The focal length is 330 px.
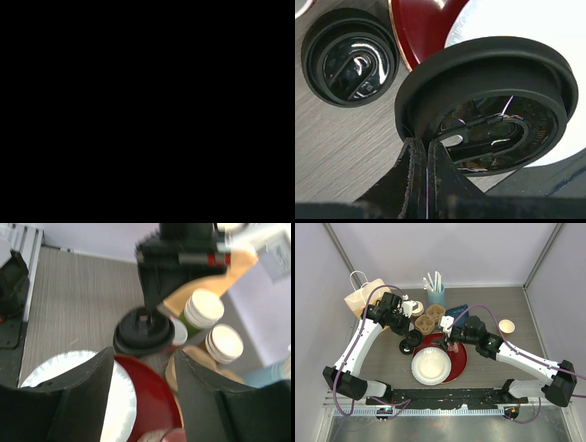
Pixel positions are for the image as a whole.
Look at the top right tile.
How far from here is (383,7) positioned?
0.319 metres

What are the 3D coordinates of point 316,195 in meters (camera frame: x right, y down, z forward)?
(-0.144, 0.099, 0.381)

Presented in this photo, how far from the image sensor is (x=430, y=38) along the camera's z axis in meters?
0.334

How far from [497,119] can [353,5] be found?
8.77 inches

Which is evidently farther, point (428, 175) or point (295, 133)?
point (295, 133)

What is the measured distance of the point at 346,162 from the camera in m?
0.373

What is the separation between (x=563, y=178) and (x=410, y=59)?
25.4cm

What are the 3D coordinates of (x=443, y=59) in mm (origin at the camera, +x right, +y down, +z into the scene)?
(1, -20, 132)

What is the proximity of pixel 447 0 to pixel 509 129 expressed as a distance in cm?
20.4

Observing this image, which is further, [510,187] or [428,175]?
[510,187]

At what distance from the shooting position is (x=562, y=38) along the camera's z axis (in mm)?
339

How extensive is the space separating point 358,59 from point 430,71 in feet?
0.564

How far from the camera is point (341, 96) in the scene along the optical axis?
294 mm

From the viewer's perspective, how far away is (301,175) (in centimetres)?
36.9

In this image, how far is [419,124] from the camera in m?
0.144

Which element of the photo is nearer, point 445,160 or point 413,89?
point 445,160

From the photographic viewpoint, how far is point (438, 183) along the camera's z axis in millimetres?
91
